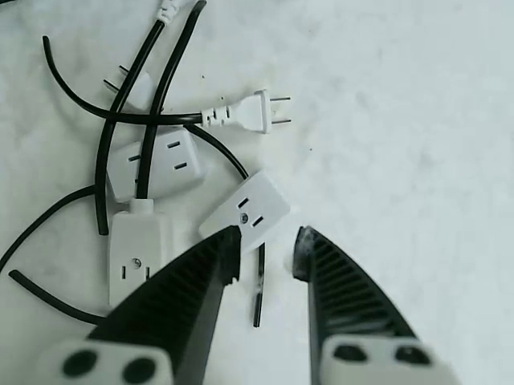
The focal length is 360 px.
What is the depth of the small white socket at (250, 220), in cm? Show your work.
True span ≈ 2.8 cm
Endpoints: (228, 198), (268, 239)
Span in pixels = √((268 − 228)² + (239 − 198)²) = 57 px
Depth = focal length × true span / span in pixels = 360 × 2.8 / 57 = 17.7 cm
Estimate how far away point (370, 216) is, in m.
0.20
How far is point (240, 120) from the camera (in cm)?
18.9
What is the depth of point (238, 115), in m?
0.19
